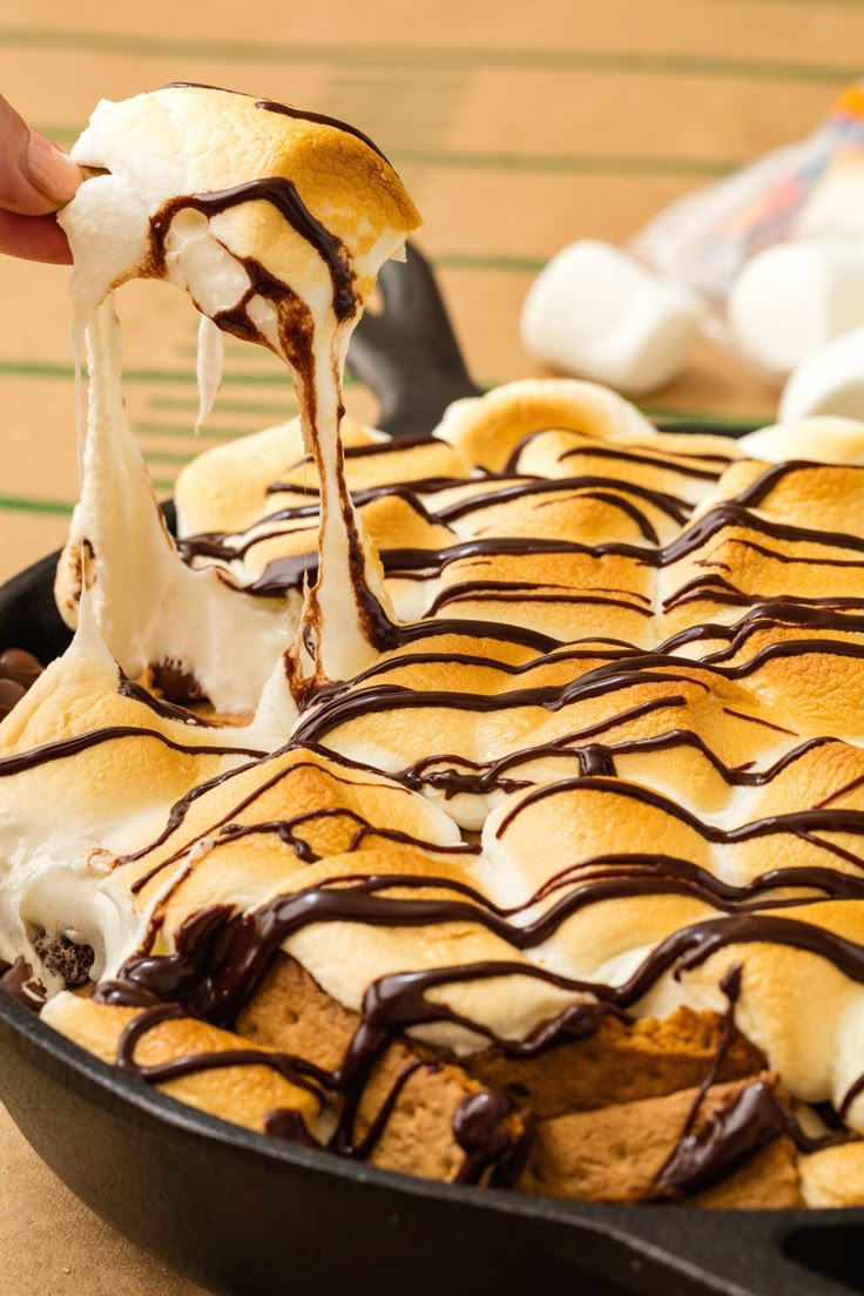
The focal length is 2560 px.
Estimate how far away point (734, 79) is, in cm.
72.7
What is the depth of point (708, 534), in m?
0.39
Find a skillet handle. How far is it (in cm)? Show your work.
Location: (411, 351)
Endpoints: (409, 245), (416, 432)
Span in the image = sqrt((416 - 409)**2 + (432 - 245)**2) = 187 px
True span ~ 3.7 cm
Depth = focal length * true span / span in the image = 2560 * 3.7 / 187 = 50.7 cm
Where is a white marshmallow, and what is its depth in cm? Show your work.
Location: (609, 319)
Endpoints: (528, 290), (690, 345)
Span in the image = sqrt((690 - 528)**2 + (345 - 290)**2) = 171 px
True span ~ 3.9 cm
Depth = focal length * true span / span in the image = 2560 * 3.9 / 171 = 58.4 cm
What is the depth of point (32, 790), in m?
0.35
